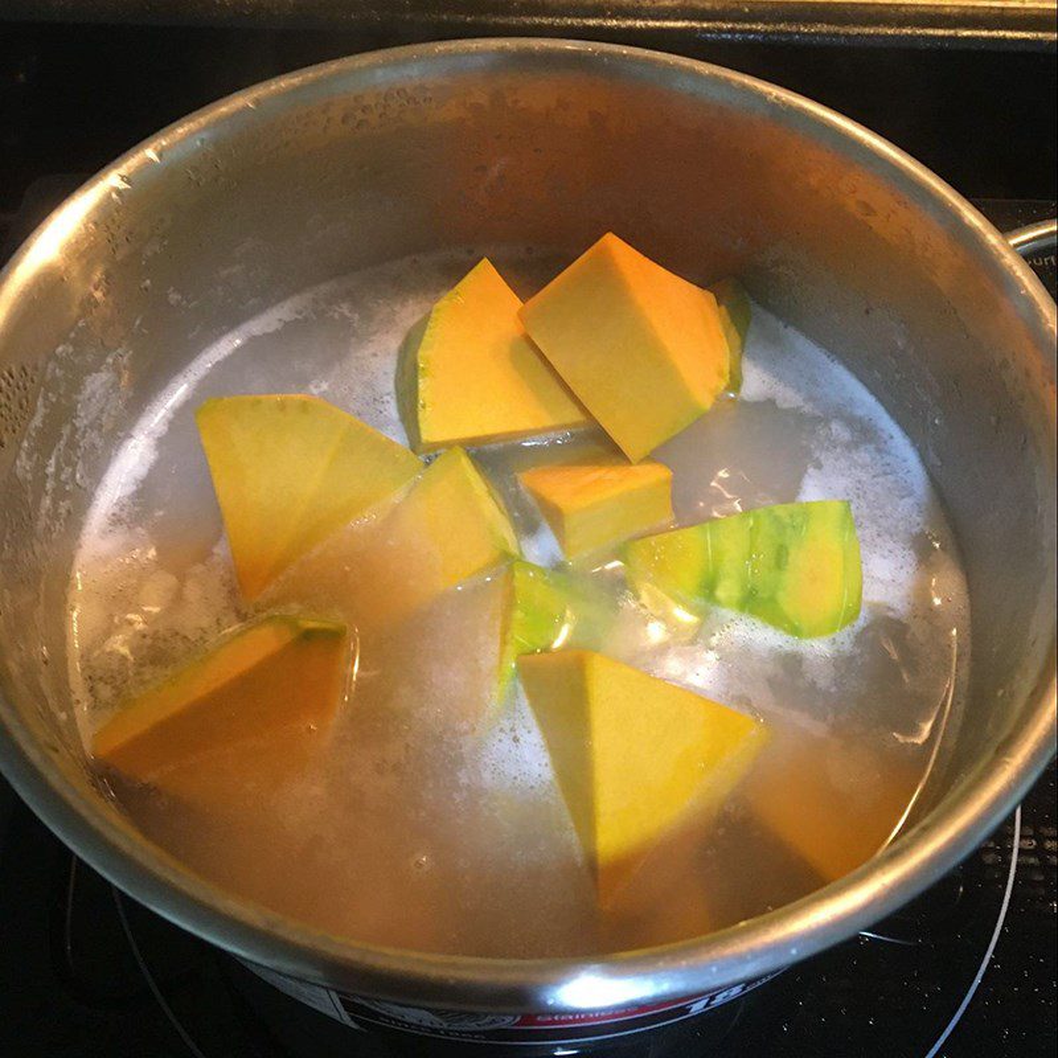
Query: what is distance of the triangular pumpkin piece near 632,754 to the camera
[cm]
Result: 35.0cm
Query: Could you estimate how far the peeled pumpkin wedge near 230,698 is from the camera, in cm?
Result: 36.0cm
